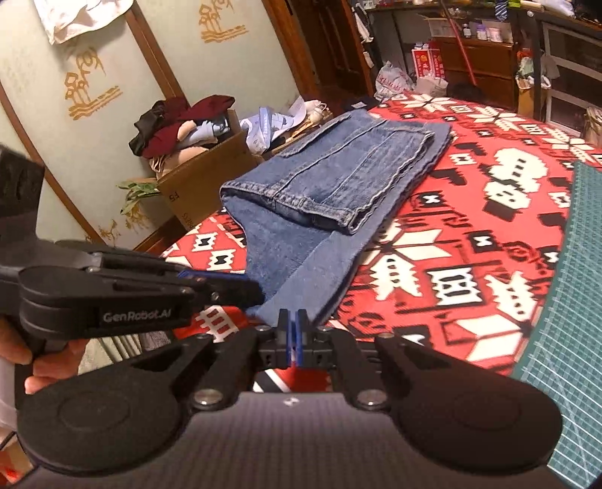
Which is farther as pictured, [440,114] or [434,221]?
[440,114]

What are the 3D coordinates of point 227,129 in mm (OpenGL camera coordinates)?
(-265, 501, -1092)

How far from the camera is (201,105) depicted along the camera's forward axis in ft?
3.397

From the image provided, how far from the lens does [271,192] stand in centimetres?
26.3

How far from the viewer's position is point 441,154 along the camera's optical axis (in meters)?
0.293

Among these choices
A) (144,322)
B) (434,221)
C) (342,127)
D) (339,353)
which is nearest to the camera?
(339,353)

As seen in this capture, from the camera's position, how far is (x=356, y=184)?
0.786 feet

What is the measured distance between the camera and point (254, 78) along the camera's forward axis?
1355 mm

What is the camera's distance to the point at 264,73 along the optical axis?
1.369m

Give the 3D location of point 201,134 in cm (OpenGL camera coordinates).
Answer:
(-35.6, 45.8, -102.3)

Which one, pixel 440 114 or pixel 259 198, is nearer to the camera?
pixel 259 198

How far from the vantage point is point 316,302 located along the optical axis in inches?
6.81

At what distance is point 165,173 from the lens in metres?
1.013

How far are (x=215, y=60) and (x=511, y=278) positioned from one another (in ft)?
5.054

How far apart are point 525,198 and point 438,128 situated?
14.0cm

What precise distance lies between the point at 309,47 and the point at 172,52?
1721 mm

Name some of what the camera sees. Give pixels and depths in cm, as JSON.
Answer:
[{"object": "jeans", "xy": [331, 181], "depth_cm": 25.1}]

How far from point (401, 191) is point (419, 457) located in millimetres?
224
